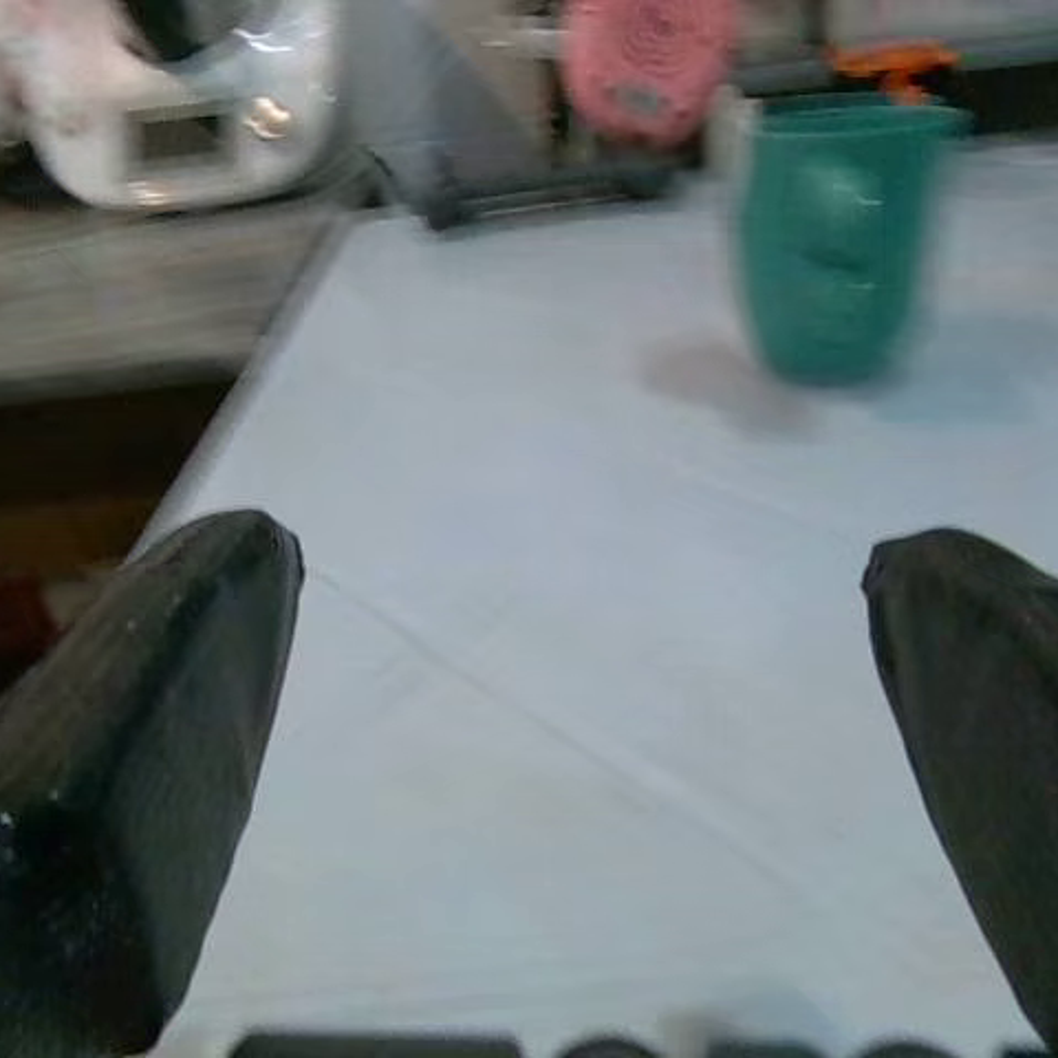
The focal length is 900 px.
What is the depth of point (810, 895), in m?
0.157
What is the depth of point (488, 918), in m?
0.159
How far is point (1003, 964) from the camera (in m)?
0.076
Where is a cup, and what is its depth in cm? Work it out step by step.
Pixel: (836, 234)
Opposite edges: (733, 207), (922, 259)
Size in the image = sqrt((922 - 733)^2 + (259 - 207)^2) = 196 px
Real size: about 7.0 cm
Depth = focal length * real size / size in the image = 900 * 7.0 / 196 = 32.1 cm
